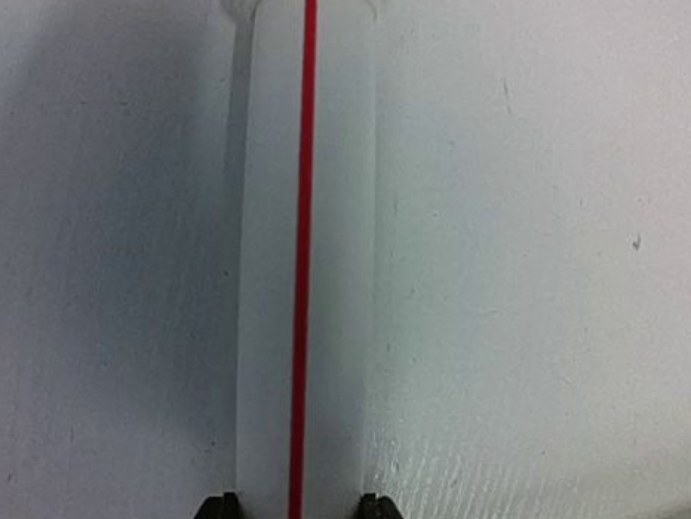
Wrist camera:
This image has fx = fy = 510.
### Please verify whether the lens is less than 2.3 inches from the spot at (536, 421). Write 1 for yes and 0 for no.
0

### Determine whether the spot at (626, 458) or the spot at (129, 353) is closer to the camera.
the spot at (129, 353)

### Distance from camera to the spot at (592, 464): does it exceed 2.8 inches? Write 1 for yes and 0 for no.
1

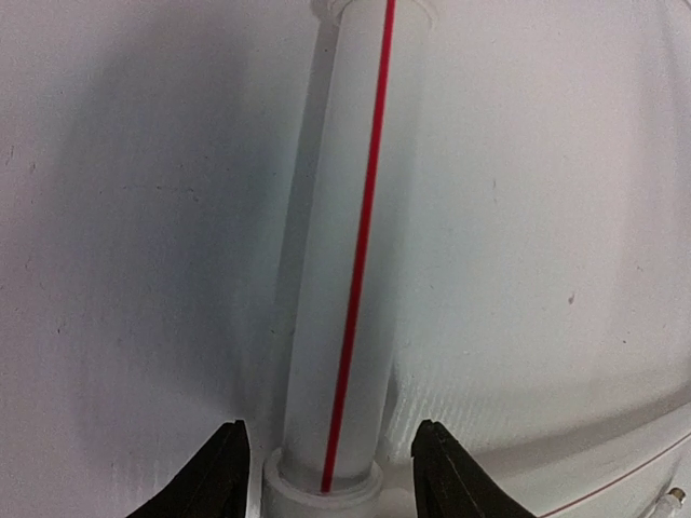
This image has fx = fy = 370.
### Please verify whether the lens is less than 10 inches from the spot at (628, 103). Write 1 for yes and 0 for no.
1

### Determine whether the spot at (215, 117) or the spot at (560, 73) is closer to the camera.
the spot at (215, 117)

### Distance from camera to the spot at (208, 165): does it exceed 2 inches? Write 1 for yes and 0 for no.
1

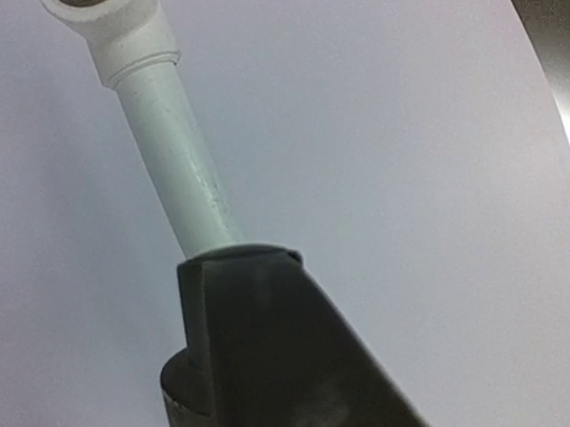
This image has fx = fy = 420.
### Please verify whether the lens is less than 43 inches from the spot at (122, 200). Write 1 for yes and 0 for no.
1

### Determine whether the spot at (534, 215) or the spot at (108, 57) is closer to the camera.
the spot at (108, 57)

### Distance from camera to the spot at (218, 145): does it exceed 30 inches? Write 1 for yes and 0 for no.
0

